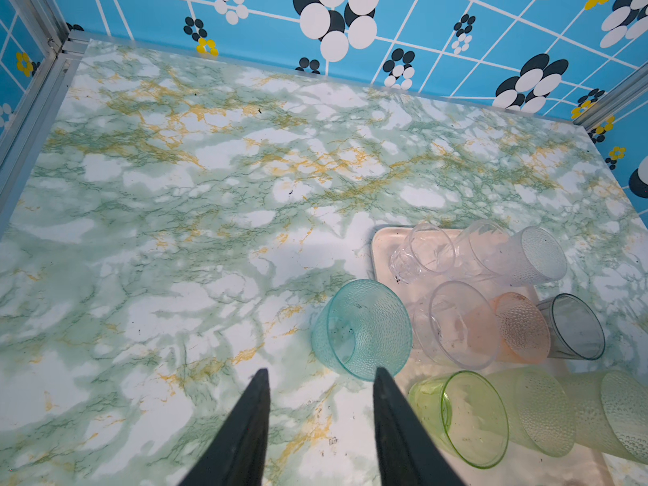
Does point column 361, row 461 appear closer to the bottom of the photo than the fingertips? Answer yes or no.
yes
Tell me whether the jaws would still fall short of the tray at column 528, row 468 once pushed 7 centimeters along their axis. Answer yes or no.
yes
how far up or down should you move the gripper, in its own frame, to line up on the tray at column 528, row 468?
down: 29.9 centimeters
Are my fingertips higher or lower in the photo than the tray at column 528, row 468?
higher
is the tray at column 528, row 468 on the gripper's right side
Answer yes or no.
yes
